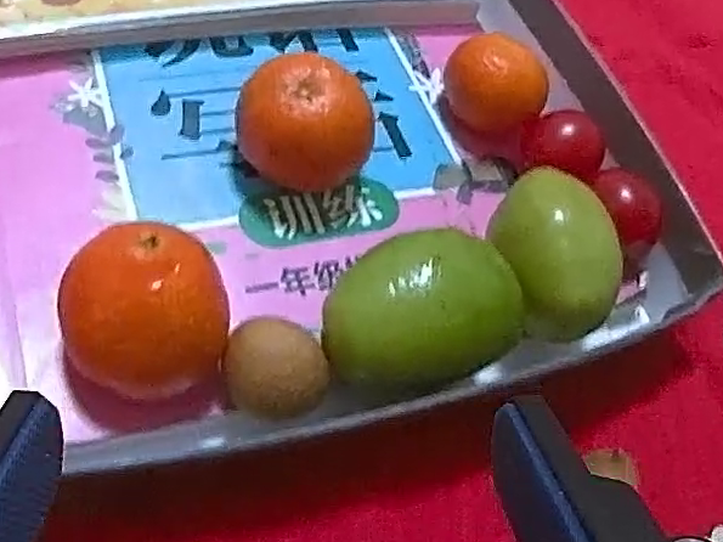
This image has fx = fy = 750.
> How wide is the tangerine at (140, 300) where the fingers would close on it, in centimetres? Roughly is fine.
About 4 cm.
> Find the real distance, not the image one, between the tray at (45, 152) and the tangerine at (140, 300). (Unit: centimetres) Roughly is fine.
About 8 cm.
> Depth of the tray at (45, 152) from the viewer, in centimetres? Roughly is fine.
About 22 cm.
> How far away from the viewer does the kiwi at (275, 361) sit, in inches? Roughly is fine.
About 7 in.
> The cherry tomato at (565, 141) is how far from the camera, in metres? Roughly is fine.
About 0.24 m.
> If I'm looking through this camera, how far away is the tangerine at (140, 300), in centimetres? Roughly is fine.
About 16 cm.
